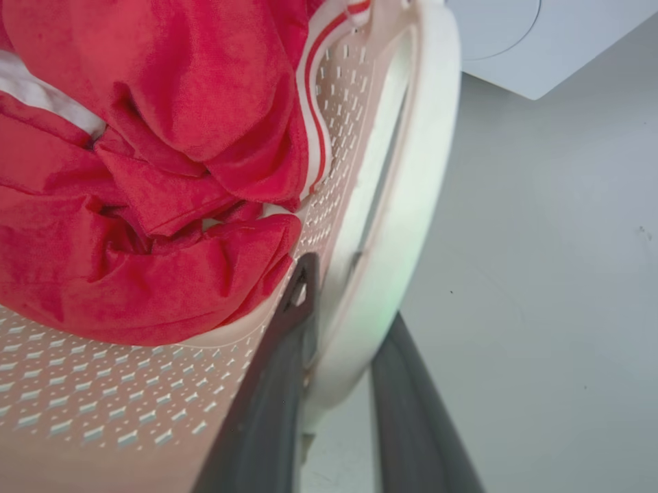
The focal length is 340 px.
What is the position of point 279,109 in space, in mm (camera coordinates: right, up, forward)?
(-26, 72, 176)

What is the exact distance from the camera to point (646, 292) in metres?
0.35

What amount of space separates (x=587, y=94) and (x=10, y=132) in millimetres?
525

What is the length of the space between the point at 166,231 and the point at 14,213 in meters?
0.09

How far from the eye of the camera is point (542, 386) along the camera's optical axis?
1.064 feet

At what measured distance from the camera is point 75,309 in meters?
0.20

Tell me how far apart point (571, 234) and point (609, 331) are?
106 millimetres

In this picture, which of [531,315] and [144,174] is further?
[531,315]

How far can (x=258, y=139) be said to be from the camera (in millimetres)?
181

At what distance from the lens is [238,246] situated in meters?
0.22

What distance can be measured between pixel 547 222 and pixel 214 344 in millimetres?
339

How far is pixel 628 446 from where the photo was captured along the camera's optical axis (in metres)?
0.33

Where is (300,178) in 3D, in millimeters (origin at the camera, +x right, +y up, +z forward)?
(-17, 41, 201)

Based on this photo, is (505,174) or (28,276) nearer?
(28,276)

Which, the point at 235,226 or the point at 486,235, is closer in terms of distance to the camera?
the point at 235,226

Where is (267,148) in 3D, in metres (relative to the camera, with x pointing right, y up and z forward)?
(-0.034, 0.054, 0.186)

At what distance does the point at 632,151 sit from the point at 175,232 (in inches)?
18.65

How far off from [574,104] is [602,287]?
0.666 feet

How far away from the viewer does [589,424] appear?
0.32 metres

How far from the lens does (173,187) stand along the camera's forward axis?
204 millimetres

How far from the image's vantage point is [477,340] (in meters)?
0.33
